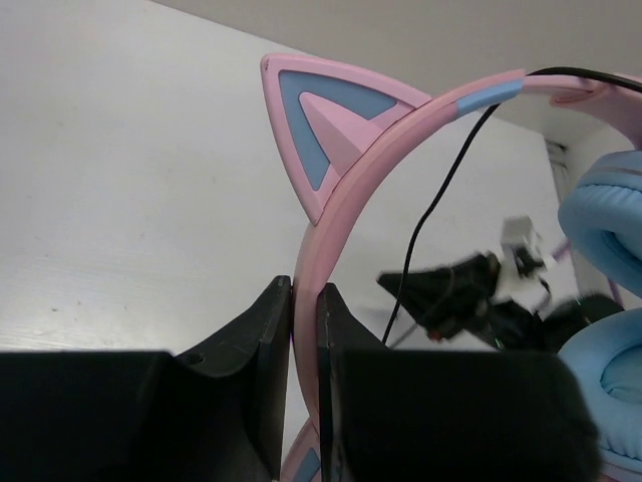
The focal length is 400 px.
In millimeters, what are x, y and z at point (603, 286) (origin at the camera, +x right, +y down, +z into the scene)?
(594, 88, 820)

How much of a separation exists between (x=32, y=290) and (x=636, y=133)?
558 millimetres

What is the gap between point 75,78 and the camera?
565 millimetres

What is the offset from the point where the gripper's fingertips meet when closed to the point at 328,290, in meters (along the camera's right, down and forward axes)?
(0.009, -0.002, -0.020)

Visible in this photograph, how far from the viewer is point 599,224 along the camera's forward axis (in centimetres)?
15.1

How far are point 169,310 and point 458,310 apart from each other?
13.76 inches

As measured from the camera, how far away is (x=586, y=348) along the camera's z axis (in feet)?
0.582

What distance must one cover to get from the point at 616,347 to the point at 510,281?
207mm

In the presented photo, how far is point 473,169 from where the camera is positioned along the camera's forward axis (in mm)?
798

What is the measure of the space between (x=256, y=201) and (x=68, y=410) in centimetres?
58.0

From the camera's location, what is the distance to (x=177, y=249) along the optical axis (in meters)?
0.531

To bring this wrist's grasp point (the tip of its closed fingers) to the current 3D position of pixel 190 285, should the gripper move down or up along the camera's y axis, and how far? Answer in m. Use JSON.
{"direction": "down", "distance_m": 0.037}

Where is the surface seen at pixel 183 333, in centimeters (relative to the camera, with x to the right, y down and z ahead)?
(-17.4, 11.3, 49.7)

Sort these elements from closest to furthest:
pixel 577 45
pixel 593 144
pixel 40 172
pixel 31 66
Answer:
pixel 40 172 < pixel 31 66 < pixel 577 45 < pixel 593 144

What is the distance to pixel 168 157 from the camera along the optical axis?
1.880 ft

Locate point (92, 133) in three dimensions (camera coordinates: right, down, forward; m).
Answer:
(-0.319, -0.156, 0.546)

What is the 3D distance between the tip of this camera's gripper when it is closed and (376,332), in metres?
0.466

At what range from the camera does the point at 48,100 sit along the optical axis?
0.540 meters

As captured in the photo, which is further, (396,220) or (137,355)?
(396,220)

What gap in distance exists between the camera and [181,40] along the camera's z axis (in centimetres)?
65.6

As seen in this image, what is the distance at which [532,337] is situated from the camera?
0.396 meters

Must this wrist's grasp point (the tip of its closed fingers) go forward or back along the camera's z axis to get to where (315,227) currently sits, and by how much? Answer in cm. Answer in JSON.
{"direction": "back", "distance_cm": 2.5}

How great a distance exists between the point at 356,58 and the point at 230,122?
295 millimetres

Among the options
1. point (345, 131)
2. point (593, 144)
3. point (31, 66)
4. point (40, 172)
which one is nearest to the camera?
point (345, 131)

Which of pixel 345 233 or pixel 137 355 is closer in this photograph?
pixel 137 355

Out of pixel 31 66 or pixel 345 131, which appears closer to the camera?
pixel 345 131

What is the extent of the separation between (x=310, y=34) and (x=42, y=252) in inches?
21.95
